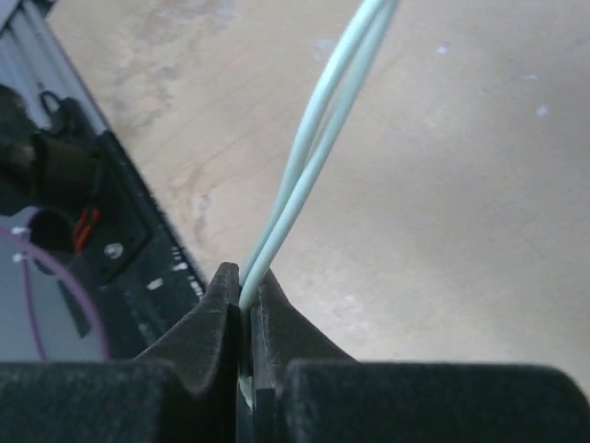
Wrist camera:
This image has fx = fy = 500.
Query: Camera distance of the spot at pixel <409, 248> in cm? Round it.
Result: 31 cm.
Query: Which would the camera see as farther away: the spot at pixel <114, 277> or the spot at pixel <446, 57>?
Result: The spot at pixel <114, 277>.
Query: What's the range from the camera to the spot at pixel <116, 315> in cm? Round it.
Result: 40 cm.
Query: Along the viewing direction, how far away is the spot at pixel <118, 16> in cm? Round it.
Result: 48 cm.
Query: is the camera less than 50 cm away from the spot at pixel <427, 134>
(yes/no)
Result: Yes.
